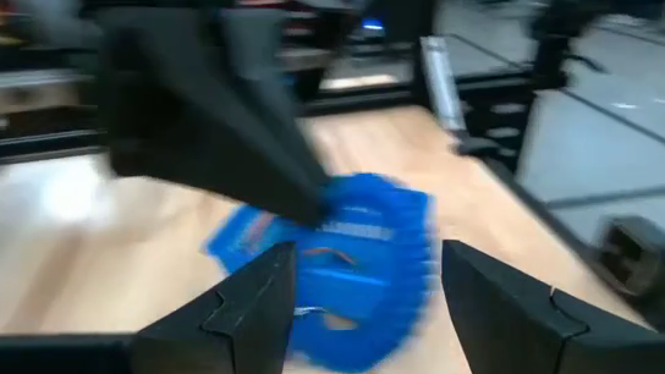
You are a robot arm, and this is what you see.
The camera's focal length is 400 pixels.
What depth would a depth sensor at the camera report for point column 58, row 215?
about 44.7 centimetres

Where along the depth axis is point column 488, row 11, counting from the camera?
about 522.2 centimetres

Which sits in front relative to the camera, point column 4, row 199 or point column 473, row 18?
point column 4, row 199

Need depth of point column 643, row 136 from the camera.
about 229.1 centimetres

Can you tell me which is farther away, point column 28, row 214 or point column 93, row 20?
point column 28, row 214

